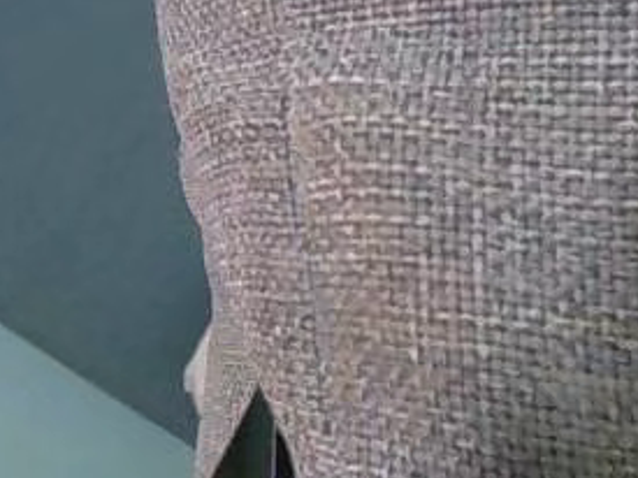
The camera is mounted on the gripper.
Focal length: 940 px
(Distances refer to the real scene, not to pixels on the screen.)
Euclidean pixel (1, 135)–pixel (606, 105): 62 centimeters
pixel (1, 135) camera depth: 63 centimeters
pixel (56, 439) camera depth: 83 centimeters
pixel (606, 105) camera range: 6 centimeters
distance from camera to pixel (365, 312): 7 centimeters
